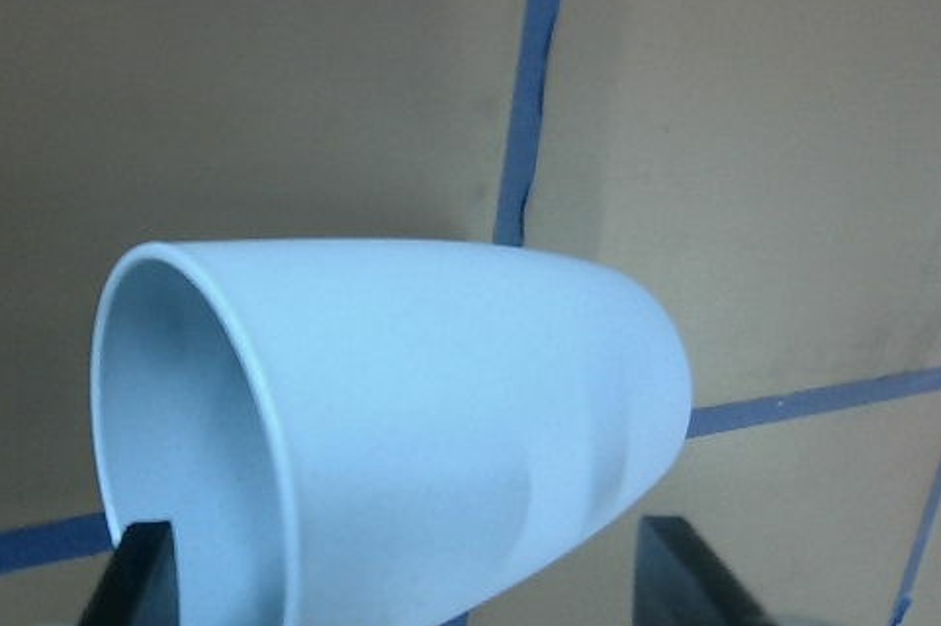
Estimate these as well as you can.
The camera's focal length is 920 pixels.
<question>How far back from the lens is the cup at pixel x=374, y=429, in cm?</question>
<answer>13.2 centimeters</answer>
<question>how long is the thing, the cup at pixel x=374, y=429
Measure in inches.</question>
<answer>4.6 inches</answer>
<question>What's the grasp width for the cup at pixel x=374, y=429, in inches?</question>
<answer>2.7 inches</answer>
